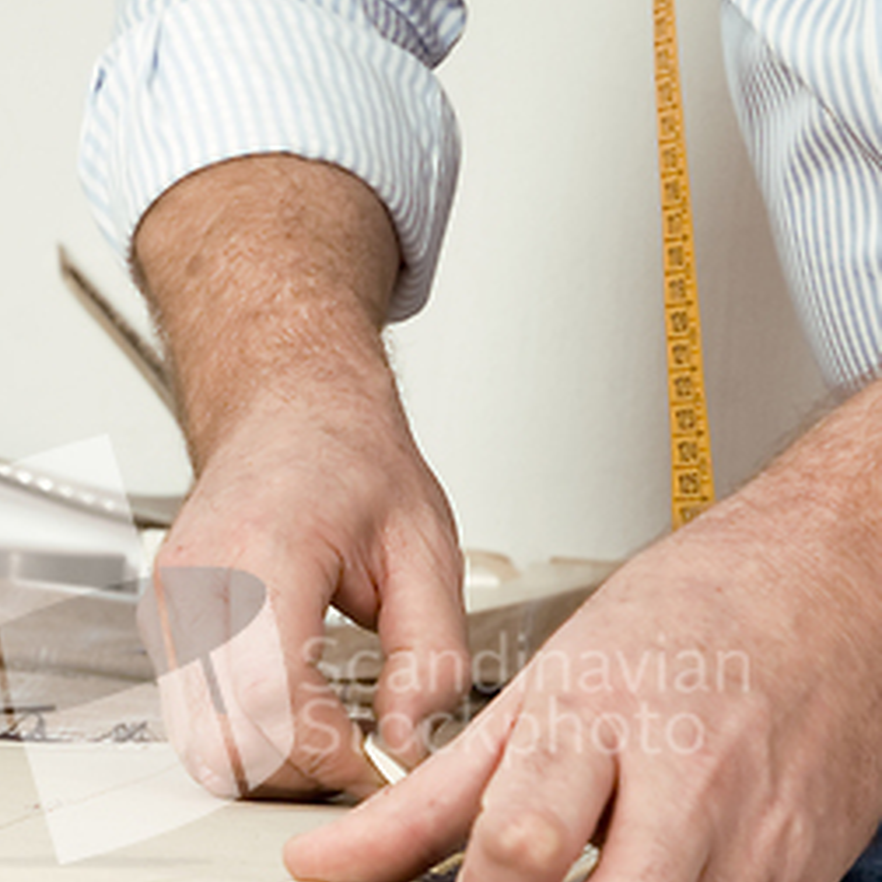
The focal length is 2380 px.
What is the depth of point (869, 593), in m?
0.600
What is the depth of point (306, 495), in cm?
65.2
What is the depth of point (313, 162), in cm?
82.1
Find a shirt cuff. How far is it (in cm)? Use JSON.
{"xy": [271, 110], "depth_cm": 81.2}
